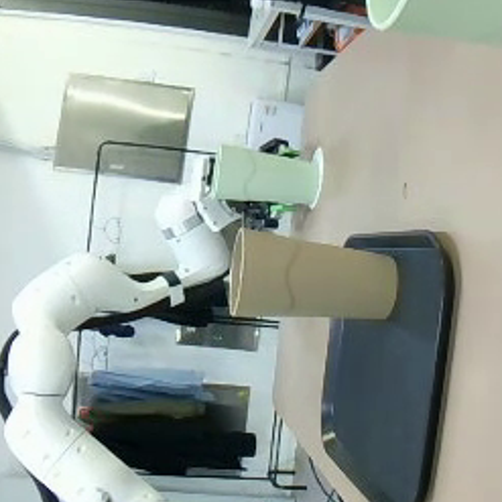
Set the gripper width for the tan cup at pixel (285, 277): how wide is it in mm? Roughly 68 millimetres.
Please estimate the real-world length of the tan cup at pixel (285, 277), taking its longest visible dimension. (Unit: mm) Best guess, 163 millimetres.
